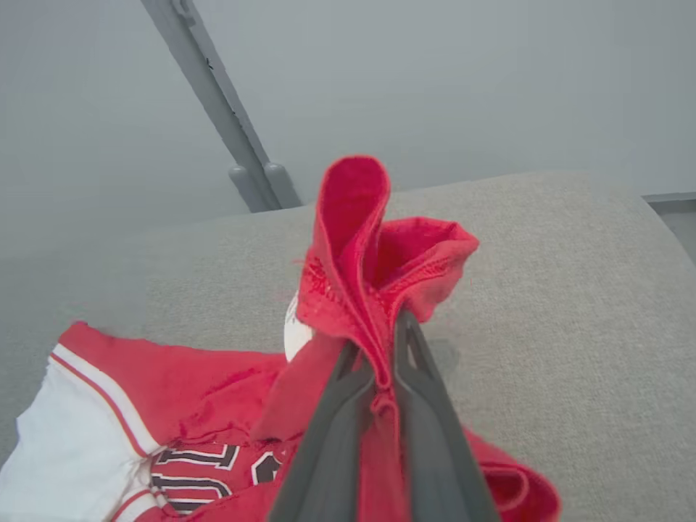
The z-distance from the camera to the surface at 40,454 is 10.4 inches.
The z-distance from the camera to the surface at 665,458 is 7.5 inches.
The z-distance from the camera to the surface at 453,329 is 10.5 inches.
